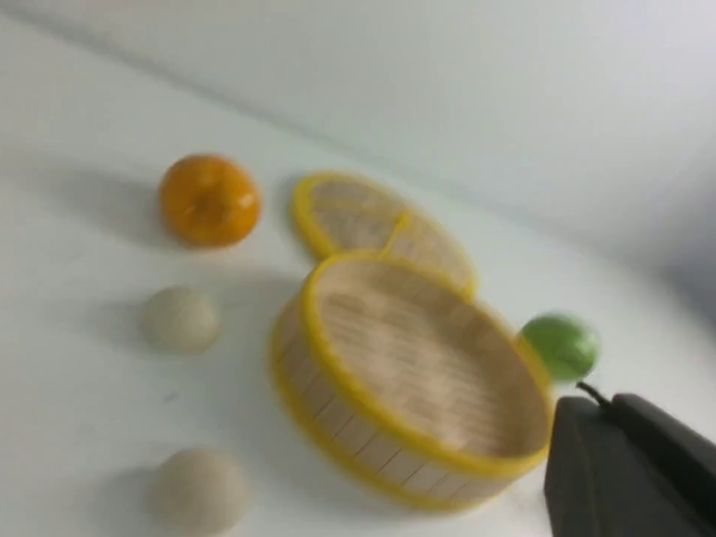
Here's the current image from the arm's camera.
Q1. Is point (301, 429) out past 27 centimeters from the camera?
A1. Yes.

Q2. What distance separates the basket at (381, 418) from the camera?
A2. 40.5 centimeters.

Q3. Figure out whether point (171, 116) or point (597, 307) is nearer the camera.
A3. Point (171, 116).

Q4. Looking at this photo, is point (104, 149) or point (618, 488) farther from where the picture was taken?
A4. Point (104, 149).

